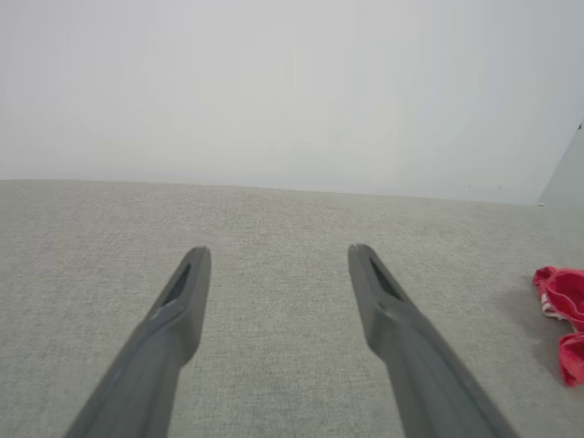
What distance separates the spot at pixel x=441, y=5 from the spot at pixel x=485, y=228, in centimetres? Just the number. 34.7
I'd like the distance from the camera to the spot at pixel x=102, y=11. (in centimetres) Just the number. 43.9
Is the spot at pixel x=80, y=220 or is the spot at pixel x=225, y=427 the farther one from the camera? spot at pixel x=80, y=220
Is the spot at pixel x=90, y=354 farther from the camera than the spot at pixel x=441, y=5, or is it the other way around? spot at pixel x=441, y=5
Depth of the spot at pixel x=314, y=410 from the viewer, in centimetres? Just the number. 19.8
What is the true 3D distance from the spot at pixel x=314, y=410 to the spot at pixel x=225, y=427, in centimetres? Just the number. 4.9
